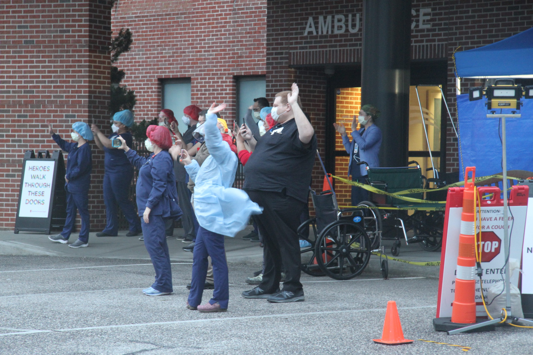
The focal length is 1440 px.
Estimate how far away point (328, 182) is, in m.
17.859
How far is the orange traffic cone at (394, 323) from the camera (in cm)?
1053.9
